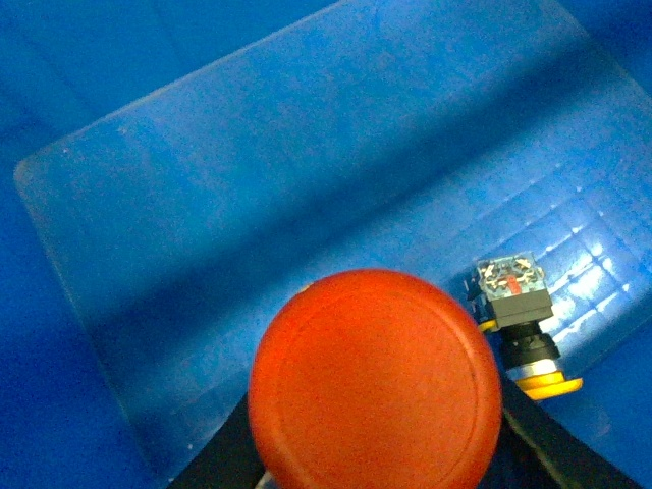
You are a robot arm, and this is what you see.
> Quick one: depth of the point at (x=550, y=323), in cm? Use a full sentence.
From the lens, the point at (x=550, y=323) is about 24.8 centimetres away.
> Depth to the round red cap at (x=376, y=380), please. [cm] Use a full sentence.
Along the camera's viewing axis, the round red cap at (x=376, y=380) is 6.3 centimetres out.
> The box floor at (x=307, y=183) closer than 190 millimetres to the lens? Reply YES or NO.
NO
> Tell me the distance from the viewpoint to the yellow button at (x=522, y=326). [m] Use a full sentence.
Looking through the camera, the yellow button at (x=522, y=326) is about 0.204 metres away.
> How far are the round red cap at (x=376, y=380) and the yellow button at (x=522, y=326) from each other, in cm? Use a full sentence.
distance from the round red cap at (x=376, y=380) to the yellow button at (x=522, y=326) is roughly 16.5 centimetres
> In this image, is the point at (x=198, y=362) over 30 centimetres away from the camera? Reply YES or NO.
NO
